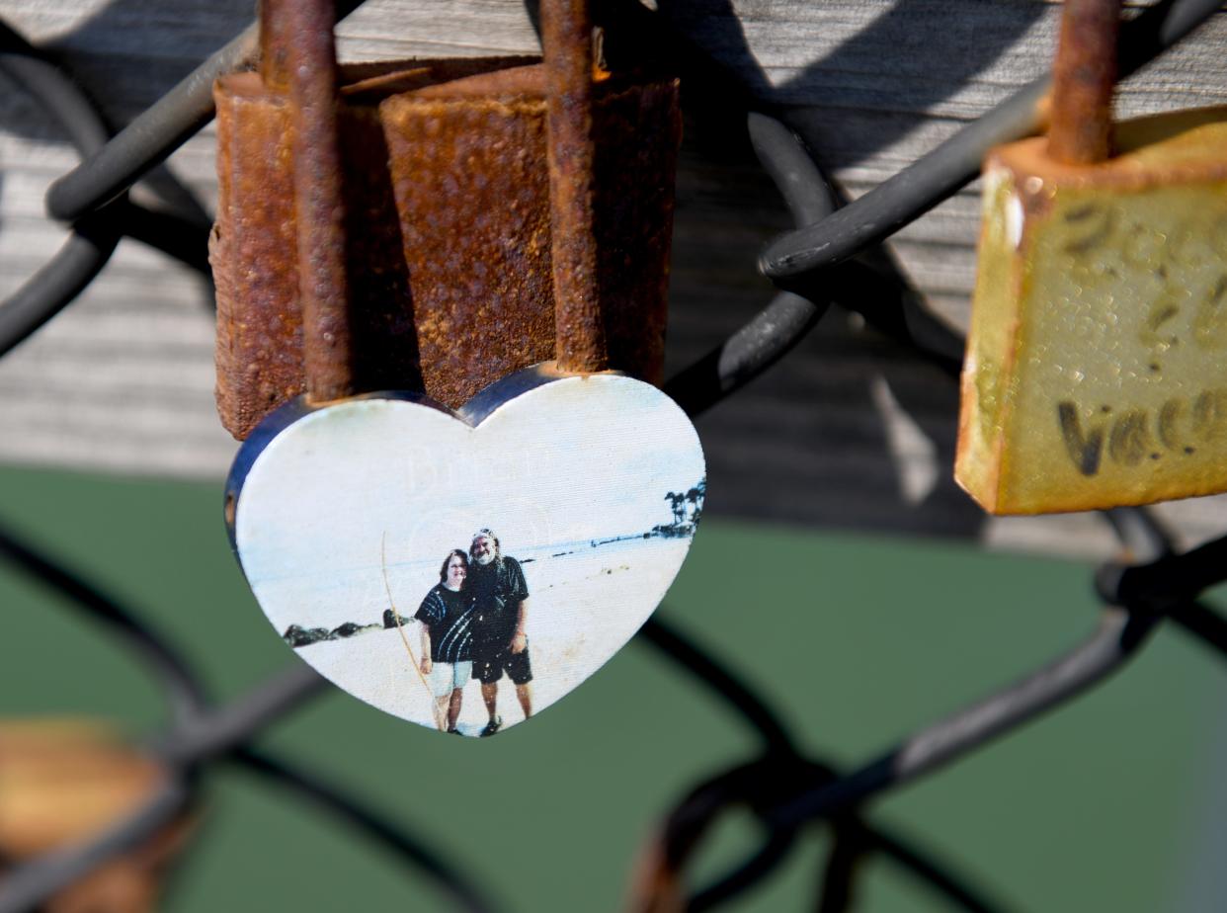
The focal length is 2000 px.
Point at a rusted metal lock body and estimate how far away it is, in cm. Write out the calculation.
Position in the image: (439, 231)
Edges: (213, 268), (670, 191)
Span in pixels = √((670 − 213)² + (268 − 191)²) = 463 px
Actual span ≈ 4.0 cm
Depth = focal length × actual span / span in pixels = 2000 × 4.0 / 463 = 17.3 cm
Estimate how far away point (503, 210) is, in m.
0.173
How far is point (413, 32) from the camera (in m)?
0.190
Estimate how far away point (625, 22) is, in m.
0.181
